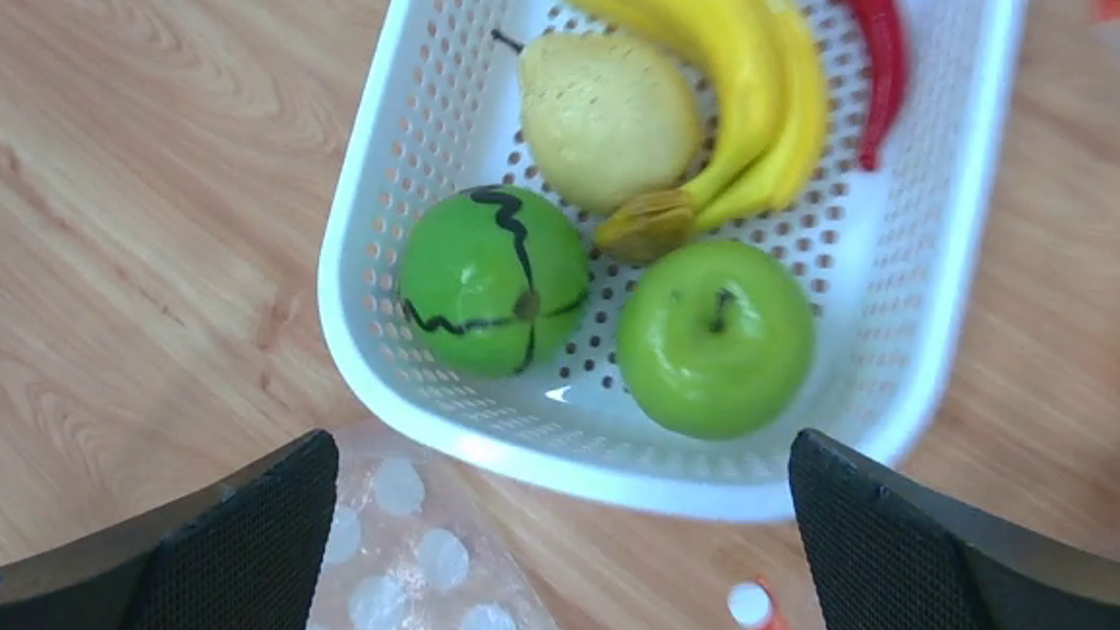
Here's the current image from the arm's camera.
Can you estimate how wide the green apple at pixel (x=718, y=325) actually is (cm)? 7.2 cm
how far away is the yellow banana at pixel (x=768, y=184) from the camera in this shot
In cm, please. 31.1 cm
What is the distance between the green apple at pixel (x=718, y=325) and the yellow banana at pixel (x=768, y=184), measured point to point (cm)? 7.1 cm
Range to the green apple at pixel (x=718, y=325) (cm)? 28.4 cm
